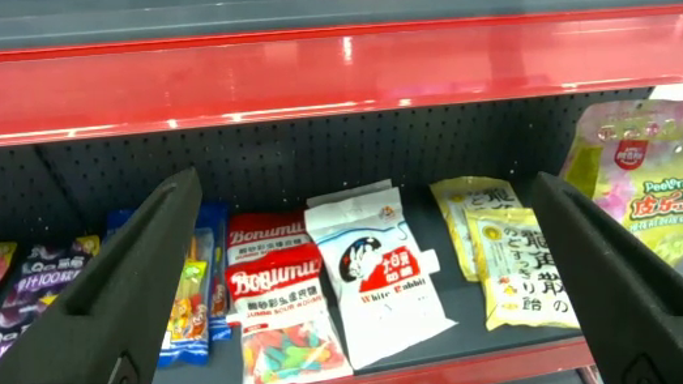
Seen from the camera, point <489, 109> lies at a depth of 66 cm.
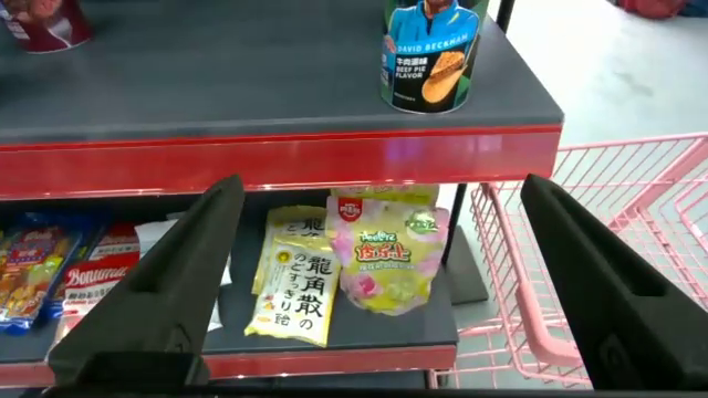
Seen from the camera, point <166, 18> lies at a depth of 42 cm.
